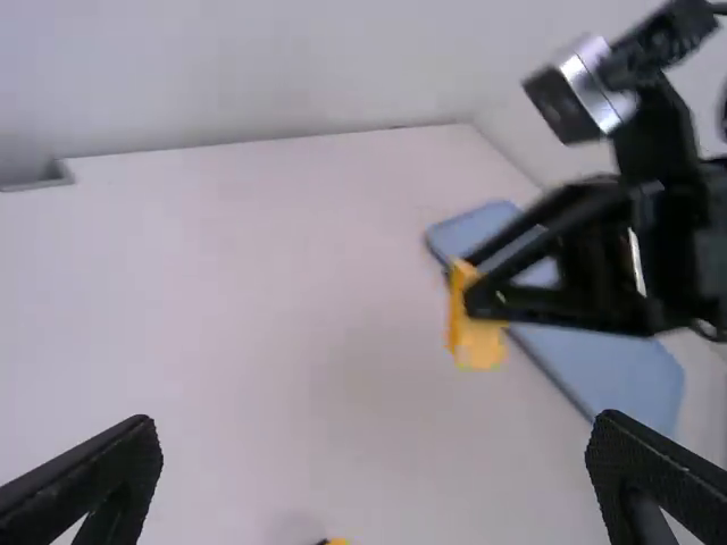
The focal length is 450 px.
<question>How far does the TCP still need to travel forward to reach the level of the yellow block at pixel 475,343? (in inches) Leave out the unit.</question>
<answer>4.6</answer>
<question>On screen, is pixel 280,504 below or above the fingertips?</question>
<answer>below</answer>
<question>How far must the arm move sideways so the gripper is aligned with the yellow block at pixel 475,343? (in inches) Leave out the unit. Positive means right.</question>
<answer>+2.0</answer>
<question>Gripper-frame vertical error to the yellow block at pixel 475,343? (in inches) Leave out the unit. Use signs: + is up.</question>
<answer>-2.2</answer>
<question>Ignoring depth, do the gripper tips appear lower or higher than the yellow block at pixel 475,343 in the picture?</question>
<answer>lower</answer>
